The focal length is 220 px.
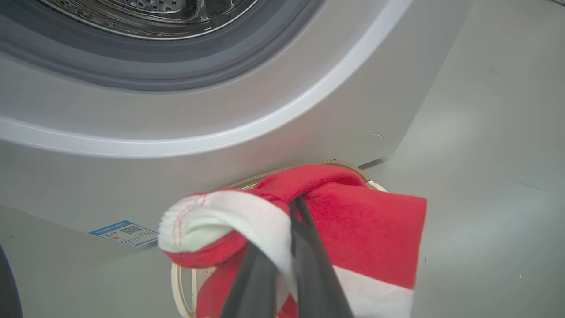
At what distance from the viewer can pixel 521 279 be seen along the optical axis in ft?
1.292

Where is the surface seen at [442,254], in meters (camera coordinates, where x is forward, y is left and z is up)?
(0.415, -0.310, -0.166)

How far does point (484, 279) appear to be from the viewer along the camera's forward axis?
0.393m

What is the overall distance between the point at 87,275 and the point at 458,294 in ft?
2.147

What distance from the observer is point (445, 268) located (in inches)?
15.83

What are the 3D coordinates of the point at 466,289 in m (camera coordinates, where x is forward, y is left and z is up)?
(0.382, -0.335, -0.221)

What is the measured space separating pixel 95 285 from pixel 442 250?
63.7cm

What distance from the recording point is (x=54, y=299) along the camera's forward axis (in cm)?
33.3

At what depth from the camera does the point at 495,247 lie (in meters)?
0.427

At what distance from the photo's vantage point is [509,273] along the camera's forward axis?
0.400m

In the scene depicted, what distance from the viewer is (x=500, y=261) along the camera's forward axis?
1.354 ft

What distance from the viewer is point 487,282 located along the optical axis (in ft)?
1.282

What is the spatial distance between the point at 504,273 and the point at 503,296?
0.148 feet

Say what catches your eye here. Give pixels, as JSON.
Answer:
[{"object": "blue sticker", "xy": [126, 232]}]
